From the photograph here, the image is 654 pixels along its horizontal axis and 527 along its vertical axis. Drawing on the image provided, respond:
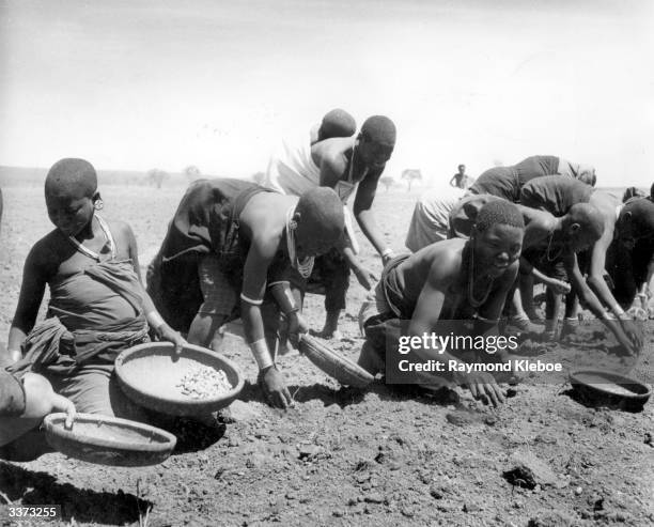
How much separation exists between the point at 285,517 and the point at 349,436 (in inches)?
29.3

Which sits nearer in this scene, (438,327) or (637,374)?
(438,327)

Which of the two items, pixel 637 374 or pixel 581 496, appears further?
pixel 637 374

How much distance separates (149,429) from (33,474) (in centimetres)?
60

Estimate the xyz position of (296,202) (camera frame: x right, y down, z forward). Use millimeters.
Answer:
(-164, -328, 3670)

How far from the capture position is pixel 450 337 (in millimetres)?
4008

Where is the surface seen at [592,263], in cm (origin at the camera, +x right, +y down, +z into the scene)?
(191, 0, 491)

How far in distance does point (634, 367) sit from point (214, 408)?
10.3 ft

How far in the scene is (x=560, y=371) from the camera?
449cm

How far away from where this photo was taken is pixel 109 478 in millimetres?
3008

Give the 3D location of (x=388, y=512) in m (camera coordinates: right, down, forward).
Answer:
(0.25, 1.03, 2.81)

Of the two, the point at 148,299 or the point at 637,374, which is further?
the point at 637,374

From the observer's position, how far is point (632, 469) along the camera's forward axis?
3.37 m

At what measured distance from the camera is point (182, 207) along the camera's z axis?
3.94 m

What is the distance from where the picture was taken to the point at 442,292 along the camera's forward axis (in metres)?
3.68

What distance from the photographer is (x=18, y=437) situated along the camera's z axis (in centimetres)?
287

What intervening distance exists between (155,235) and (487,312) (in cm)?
713

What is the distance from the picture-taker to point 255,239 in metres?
3.46

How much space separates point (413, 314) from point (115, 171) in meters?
61.0

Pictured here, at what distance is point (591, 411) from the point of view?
13.0 ft

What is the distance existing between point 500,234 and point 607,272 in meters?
2.87

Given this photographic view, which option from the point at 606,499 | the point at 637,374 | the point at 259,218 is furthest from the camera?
the point at 637,374

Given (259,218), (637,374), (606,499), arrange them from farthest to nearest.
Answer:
(637,374) > (259,218) > (606,499)
